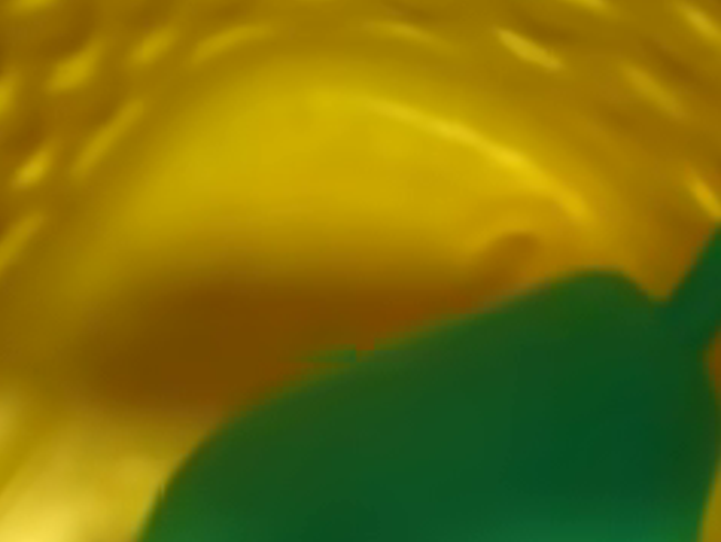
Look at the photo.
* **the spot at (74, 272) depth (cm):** 19.4
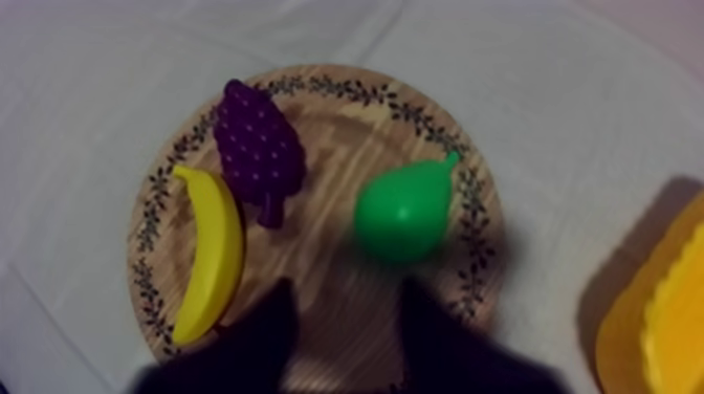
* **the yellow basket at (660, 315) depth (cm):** 17.2
